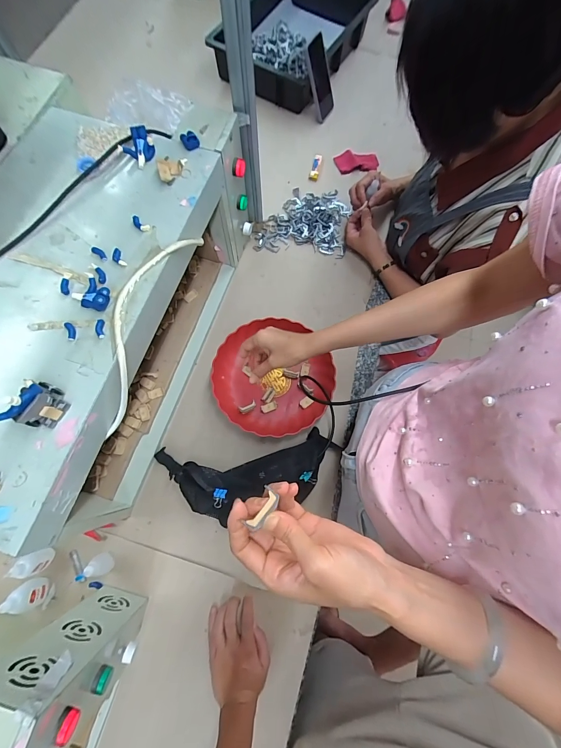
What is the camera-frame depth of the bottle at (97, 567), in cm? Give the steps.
Edges: (78, 582), (108, 552)
True size across the view ≈ 7.1 cm
Size in pixels = √((108 - 78)² + (582 - 552)²) = 42 px
Focal length ≈ 320 px
Depth = focal length · true size / size in pixels = 320 · 7.1 / 42 = 54.1 cm
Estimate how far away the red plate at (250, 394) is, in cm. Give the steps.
Edges: (210, 376), (336, 376)
True size across the view ≈ 25.9 cm
Size in pixels = 336 - 210 = 126 px
Depth = focal length · true size / size in pixels = 320 · 25.9 / 126 = 65.8 cm
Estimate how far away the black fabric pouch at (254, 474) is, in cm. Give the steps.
Edges: (158, 463), (330, 439)
True size across the view ≈ 31.4 cm
Size in pixels = √((330 - 158)² + (463 - 439)²) = 174 px
Depth = focal length · true size / size in pixels = 320 · 31.4 / 174 = 57.7 cm
